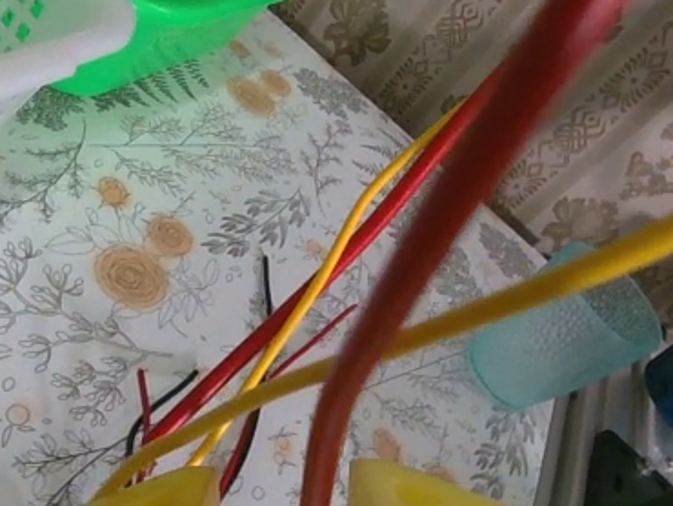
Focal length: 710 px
Prompt: Point [415, 363] is it farther from camera than point [626, 435]? Answer yes or no.
Response: no

Prompt: How far is it from point [541, 139] over to point [182, 308] (cm)?
Response: 41.7

Prompt: Which is closer to the camera if you compare point [182, 308] and point [541, 139]?
Response: point [182, 308]

Prompt: Which of these two is further from the camera: point [557, 188], point [160, 48]?
Response: point [557, 188]

Prompt: Work out how far point [160, 48] is from point [541, 488]. Use cm.
Response: 34.3

Prompt: I'm wondering how far point [415, 363] is from point [626, 435]. Use cm.
Response: 19.5

Prompt: How far into the scene is point [541, 488], counting from the camera (cm)?
Response: 44.4

